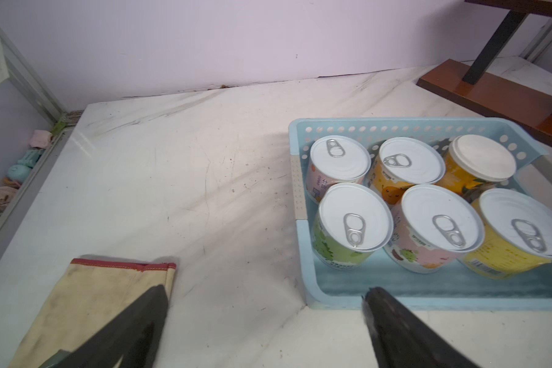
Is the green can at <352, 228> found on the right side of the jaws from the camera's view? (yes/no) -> yes
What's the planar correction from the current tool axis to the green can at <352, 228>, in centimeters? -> right 8.5 cm, down 4.6 cm
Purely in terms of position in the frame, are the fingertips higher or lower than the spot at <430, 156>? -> lower
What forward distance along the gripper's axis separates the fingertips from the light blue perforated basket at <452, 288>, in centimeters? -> 9.3 cm
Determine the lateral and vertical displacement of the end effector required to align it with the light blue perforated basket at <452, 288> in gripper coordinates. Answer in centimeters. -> right 20.6 cm, down 11.6 cm
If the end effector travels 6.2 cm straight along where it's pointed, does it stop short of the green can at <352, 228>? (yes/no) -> yes
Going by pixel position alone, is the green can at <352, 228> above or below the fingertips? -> above
